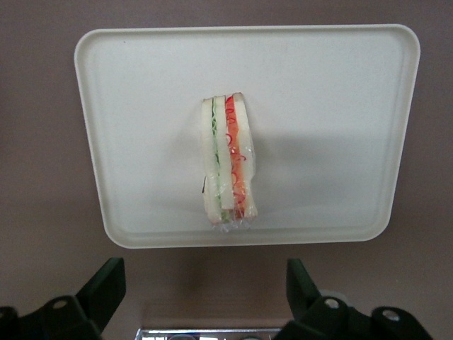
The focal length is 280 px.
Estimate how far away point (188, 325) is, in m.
0.425
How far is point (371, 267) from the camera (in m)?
0.397
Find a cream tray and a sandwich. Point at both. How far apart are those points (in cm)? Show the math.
Cream tray: at (318, 107), depth ≈ 32.3 cm
Sandwich: at (228, 164), depth ≈ 28.6 cm
Offset in the image plane ≈ 12.7 cm
Depth offset = 32.3 − 28.6 = 3.7 cm
Straight-line distance = √(offset in the image plane² + depth offset²) = √(12.7² + 3.7²) = 13.2 cm
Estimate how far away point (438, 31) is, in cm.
30.0
